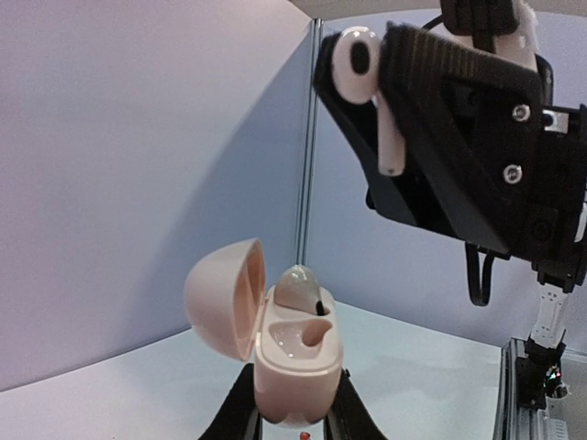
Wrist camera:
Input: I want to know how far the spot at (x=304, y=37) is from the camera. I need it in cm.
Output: 91.7 centimetres.
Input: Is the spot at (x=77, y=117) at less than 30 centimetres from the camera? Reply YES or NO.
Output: NO.
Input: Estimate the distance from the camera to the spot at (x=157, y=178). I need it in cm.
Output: 60.0 centimetres.
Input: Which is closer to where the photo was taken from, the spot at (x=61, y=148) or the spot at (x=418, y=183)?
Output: The spot at (x=418, y=183).
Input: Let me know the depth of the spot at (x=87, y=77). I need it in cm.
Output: 43.3 centimetres.
